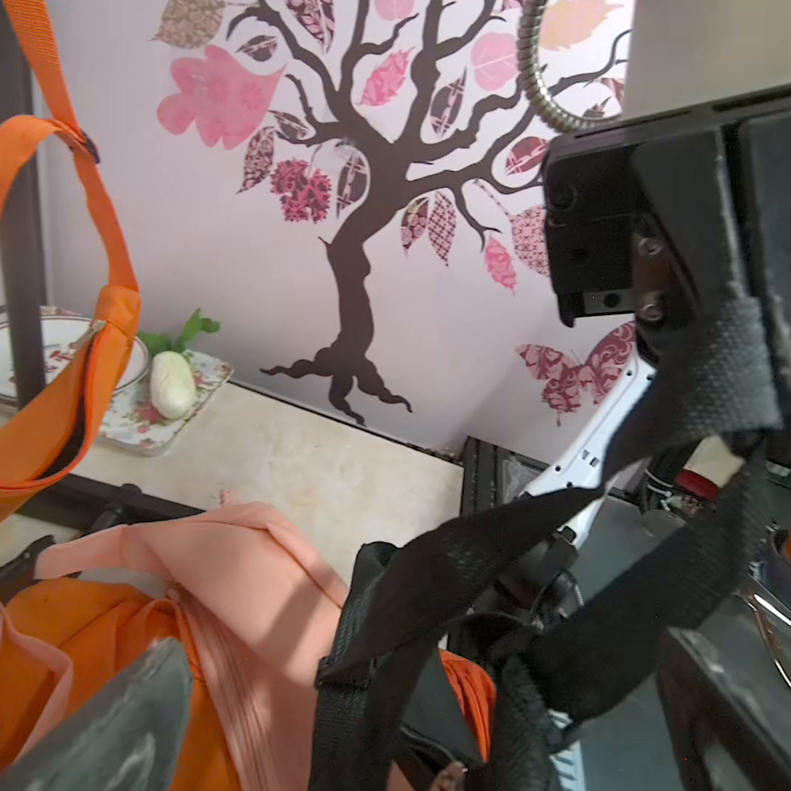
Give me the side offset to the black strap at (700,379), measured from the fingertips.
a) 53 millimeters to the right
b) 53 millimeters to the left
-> a
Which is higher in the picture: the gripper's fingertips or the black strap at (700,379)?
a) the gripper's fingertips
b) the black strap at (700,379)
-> b
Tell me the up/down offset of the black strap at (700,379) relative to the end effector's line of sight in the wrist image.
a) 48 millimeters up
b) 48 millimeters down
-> a
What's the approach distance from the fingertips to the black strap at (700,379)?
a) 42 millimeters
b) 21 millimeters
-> b
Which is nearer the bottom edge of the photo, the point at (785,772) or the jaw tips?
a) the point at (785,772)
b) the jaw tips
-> a
